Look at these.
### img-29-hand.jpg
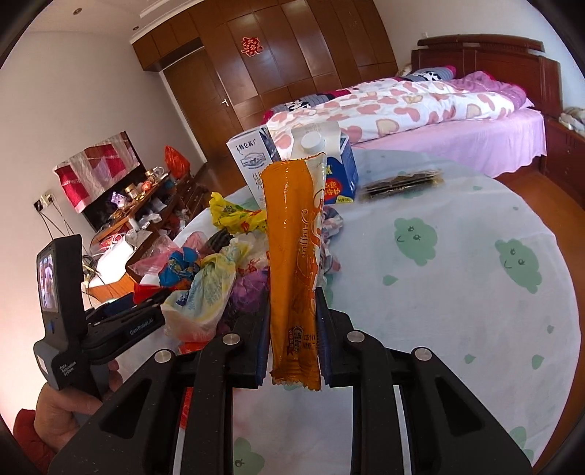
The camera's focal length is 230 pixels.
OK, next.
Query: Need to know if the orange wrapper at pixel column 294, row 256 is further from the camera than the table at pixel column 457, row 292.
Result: no
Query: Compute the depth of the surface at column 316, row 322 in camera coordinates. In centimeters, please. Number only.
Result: 9.5
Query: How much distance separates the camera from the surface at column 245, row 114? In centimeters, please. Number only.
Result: 297.2
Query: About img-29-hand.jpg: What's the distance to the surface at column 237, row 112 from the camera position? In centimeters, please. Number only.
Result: 294.6
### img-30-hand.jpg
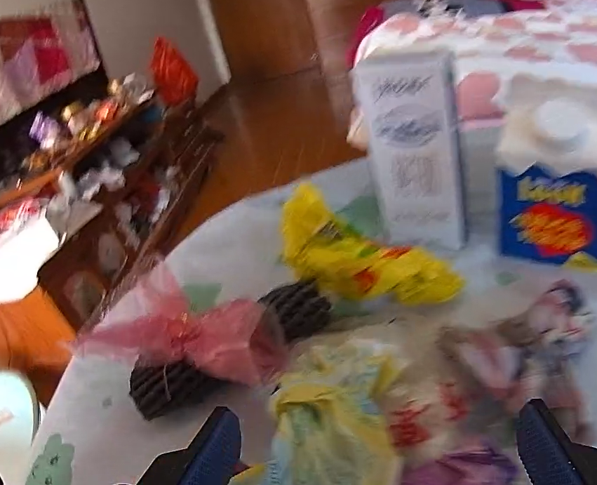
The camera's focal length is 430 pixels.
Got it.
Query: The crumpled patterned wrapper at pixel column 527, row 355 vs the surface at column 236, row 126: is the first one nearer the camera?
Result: yes
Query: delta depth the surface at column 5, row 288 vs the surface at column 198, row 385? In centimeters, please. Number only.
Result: 75.7
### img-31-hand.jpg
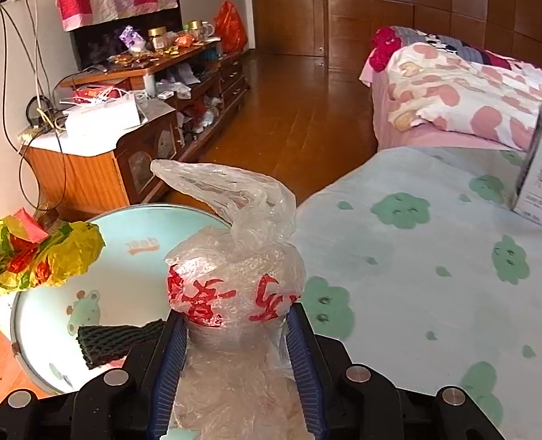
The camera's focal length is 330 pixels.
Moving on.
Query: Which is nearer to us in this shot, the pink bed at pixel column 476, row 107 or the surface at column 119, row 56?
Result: pink bed at pixel column 476, row 107
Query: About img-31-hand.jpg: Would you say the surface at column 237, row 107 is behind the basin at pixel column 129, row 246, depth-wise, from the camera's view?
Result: yes
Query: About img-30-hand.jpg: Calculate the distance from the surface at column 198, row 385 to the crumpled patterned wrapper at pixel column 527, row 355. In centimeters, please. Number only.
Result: 16.6
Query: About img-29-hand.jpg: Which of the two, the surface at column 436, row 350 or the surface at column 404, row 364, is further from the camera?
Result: surface at column 436, row 350
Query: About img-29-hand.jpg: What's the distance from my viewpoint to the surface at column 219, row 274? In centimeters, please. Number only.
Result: 17.9
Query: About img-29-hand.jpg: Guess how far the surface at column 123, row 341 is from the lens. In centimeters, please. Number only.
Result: 12.2
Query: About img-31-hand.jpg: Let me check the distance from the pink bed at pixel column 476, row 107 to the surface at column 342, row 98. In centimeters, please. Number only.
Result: 177.3
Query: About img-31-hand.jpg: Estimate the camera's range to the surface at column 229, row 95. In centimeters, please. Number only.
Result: 191.9
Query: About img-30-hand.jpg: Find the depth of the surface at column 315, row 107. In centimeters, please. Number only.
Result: 274.3
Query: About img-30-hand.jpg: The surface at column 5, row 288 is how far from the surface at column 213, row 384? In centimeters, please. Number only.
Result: 106.5
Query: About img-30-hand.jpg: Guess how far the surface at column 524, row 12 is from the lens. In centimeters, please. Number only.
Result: 124.4
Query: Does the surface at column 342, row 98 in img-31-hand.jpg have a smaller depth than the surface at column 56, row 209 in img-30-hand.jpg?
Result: no
